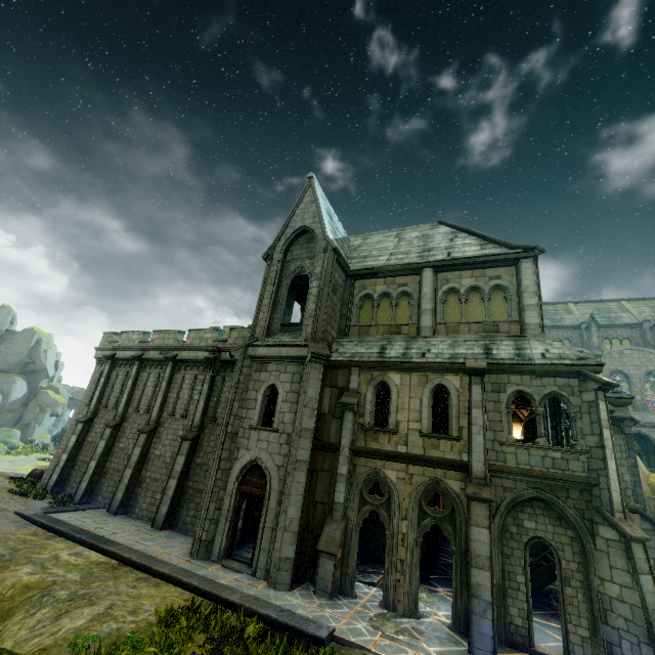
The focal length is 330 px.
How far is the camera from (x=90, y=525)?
1495 cm

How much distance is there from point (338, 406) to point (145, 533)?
10.7 m

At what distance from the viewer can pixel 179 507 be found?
1659 centimetres

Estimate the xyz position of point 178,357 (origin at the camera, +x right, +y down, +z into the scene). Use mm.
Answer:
(-9456, 1917, 20797)

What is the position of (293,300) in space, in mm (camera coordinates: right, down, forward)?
(-2063, -1632, 19703)

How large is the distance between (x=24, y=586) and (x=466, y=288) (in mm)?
19035

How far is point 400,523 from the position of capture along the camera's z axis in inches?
456

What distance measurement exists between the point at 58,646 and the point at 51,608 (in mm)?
2343

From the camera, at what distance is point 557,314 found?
46188mm

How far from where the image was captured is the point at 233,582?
1130cm

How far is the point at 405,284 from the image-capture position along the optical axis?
16719 millimetres

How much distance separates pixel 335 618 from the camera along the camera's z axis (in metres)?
9.77

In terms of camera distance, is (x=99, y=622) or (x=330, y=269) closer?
(x=99, y=622)

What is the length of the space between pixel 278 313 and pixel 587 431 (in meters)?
13.2

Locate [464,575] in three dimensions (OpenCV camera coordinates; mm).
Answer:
(4302, 7815, 10312)

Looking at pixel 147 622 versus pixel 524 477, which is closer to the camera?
pixel 147 622

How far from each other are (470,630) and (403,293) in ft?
41.7

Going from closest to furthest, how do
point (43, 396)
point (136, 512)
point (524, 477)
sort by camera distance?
point (524, 477)
point (136, 512)
point (43, 396)

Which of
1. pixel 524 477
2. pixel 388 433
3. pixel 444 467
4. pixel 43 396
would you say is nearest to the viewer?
pixel 524 477

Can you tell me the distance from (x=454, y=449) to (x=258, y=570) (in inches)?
332

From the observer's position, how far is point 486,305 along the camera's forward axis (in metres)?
14.7

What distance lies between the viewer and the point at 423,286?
52.5 feet
